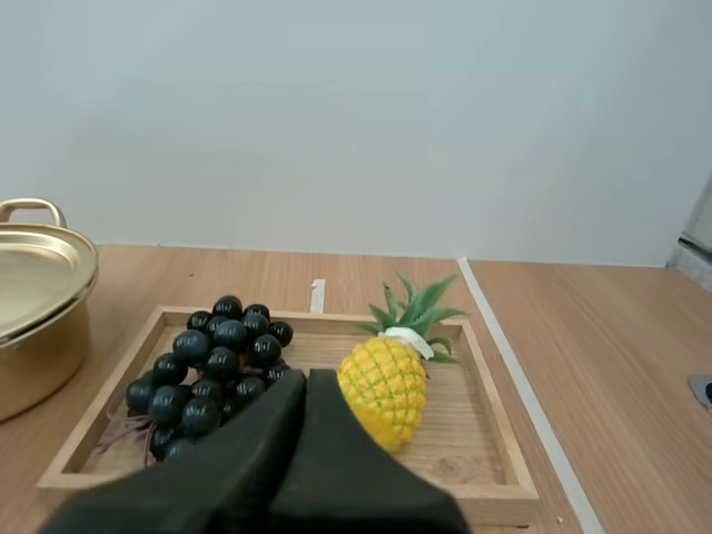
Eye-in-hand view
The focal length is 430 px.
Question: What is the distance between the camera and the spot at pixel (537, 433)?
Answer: about 11.7 in

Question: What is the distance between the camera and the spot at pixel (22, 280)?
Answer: about 11.4 in

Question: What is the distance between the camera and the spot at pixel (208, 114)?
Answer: about 16.5 in

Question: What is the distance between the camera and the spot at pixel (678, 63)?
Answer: about 16.1 in

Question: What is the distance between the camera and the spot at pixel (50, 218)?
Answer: about 18.6 in

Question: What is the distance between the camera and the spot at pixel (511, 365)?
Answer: about 14.0 in

